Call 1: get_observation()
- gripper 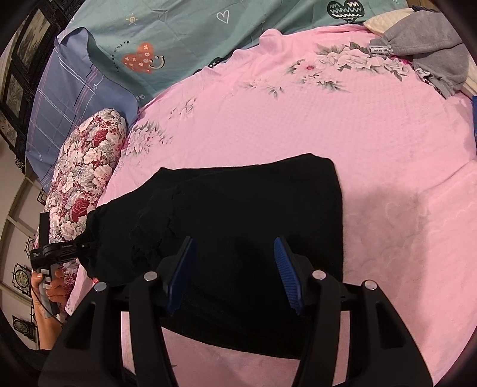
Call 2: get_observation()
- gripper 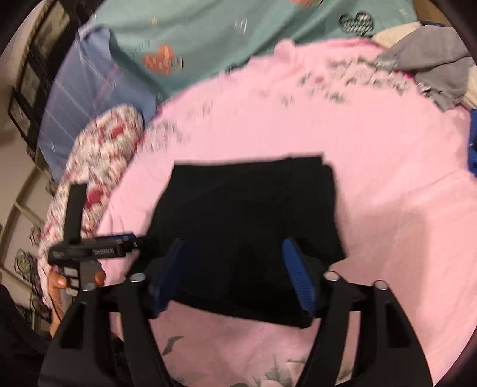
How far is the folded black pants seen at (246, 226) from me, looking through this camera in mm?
206 millimeters
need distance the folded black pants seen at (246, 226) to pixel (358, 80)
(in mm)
386 millimeters
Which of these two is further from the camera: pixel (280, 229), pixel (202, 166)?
pixel (202, 166)
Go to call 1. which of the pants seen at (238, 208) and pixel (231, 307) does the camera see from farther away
the pants seen at (238, 208)
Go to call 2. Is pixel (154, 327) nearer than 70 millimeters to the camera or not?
no
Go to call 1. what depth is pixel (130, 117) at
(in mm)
598 millimeters
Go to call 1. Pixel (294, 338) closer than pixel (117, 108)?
yes
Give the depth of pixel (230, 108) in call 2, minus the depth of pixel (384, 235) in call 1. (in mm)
313 millimeters
